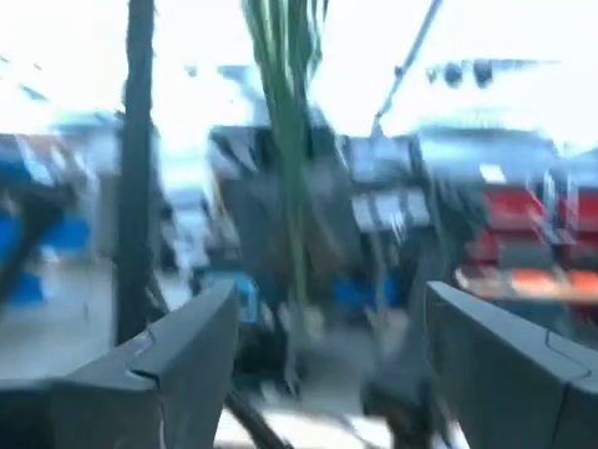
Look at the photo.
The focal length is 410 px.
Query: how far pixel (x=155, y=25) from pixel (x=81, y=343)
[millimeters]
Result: approx 3678 mm
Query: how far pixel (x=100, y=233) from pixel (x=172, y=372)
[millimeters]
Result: approx 4669 mm
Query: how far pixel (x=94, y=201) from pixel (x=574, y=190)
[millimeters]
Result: approx 4809 mm
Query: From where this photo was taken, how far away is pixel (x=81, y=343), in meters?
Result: Maybe 3.478 m.
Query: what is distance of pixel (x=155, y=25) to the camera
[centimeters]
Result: The camera is 49.9 cm from pixel (x=155, y=25).
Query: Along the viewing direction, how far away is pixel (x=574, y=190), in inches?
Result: Roughly 152.8 in from the viewpoint.
